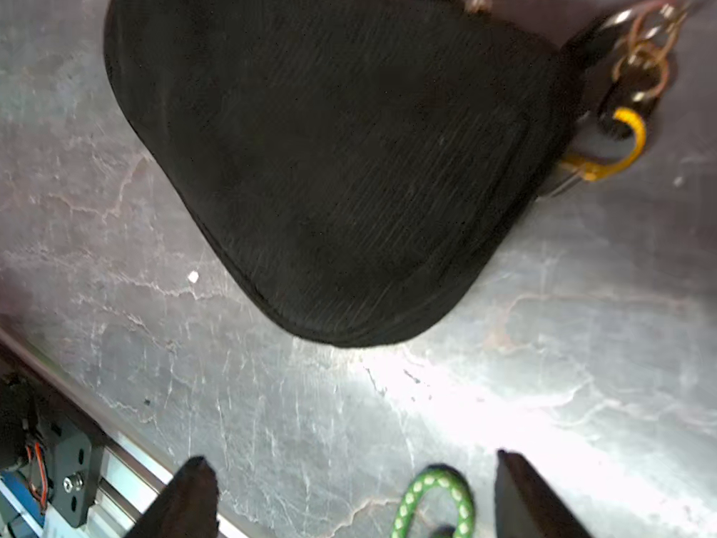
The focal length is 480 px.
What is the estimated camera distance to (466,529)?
219 mm

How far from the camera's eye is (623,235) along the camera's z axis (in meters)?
0.183

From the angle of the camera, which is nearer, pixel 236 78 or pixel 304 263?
pixel 304 263

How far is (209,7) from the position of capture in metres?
0.235

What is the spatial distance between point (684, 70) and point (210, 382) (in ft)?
0.901

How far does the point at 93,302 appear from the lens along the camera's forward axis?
1.156ft

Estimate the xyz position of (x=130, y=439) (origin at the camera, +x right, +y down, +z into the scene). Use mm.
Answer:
(-156, 106, 338)

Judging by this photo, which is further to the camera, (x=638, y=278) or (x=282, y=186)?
(x=282, y=186)

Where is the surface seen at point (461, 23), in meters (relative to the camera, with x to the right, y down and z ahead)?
(0.038, -0.086, 0.171)

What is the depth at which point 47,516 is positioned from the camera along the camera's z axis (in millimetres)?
390

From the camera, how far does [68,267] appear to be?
1.200 ft

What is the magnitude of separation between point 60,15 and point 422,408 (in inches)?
14.99

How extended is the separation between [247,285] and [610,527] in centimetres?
16.7

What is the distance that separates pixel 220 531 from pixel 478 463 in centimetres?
17.0

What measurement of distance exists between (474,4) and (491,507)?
201 mm

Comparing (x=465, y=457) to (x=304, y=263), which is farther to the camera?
(x=465, y=457)

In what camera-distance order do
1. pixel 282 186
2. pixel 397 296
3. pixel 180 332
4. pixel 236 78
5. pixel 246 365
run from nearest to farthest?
1. pixel 397 296
2. pixel 282 186
3. pixel 236 78
4. pixel 246 365
5. pixel 180 332

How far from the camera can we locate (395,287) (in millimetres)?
178

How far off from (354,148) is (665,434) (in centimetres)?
15.1

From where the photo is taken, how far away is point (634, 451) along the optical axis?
0.619 ft

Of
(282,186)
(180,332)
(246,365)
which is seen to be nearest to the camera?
(282,186)

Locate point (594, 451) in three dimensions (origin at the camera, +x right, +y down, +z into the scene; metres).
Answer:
(0.090, 0.064, 0.195)

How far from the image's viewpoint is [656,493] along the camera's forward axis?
18.7 centimetres
